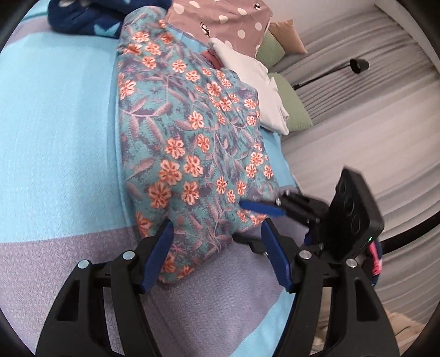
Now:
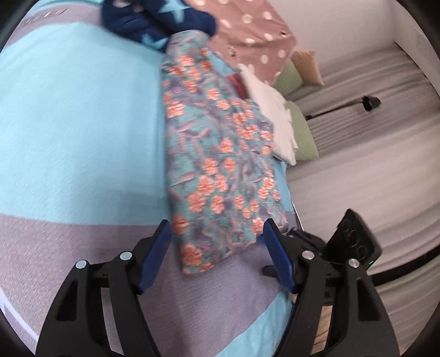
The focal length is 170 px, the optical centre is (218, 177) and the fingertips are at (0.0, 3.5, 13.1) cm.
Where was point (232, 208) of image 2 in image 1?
[212, 194]
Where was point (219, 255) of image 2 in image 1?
[198, 255]
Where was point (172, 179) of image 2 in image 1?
[128, 171]
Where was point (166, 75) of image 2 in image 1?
[120, 57]
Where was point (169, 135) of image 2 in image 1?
[121, 120]
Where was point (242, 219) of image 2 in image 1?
[226, 205]
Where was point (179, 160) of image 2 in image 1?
[133, 147]
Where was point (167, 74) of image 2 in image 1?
[121, 55]
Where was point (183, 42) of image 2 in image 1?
[135, 20]
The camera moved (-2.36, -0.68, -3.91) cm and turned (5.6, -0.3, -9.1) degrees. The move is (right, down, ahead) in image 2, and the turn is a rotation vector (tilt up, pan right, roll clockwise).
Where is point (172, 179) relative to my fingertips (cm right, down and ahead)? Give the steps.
In image 1: (128, 171)
Lens distortion: too large to triangulate
Depth ≈ 17.0 cm
Right of the camera = (x - centre x) * depth / focal length = (172 - 218) * 17.0 / 170 = -4.6 cm
Down from the camera = (y - centre y) * depth / focal length = (179 - 177) * 17.0 / 170 = 0.2 cm
Offset = (right, down, depth) - fingertips = (-4.6, 0.2, 17.0) - (0.0, 3.5, 13.1) = (-4.6, -3.3, 3.9) cm
Between the fingers? no
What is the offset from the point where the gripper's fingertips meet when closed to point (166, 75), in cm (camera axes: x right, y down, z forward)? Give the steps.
In image 1: (120, 57)
Lens distortion: too large to triangulate
Depth ≈ 20.5 cm
Right of the camera ≈ -7.5 cm
Down from the camera ≈ -14.9 cm
Offset = (right, down, depth) - fingertips = (-7.5, -14.9, 20.5) - (0.0, 3.5, 13.1) = (-7.5, -18.4, 7.4) cm
Between the fingers? no
